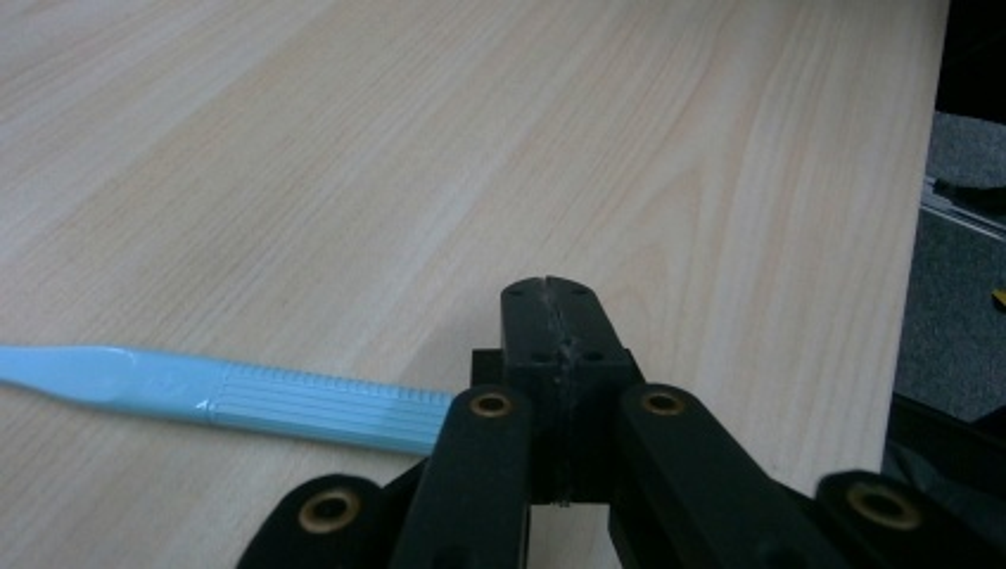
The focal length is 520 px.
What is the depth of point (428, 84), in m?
0.15
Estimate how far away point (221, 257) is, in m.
0.12
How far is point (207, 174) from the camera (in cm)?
13.1
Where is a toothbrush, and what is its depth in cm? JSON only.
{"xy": [141, 382], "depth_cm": 9.8}
